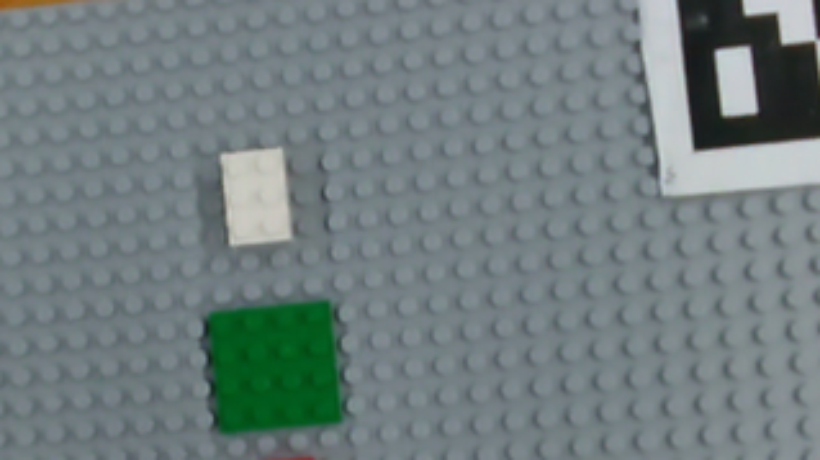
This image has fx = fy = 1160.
The green brick seen at (273, 366) — depth? Roughly is fine. Spell it out.

Two hundred ninety-eight millimetres

What width must the gripper clear to close on the green brick seen at (273, 366)? Roughly is fine. Spell it out.

Thirty-one millimetres

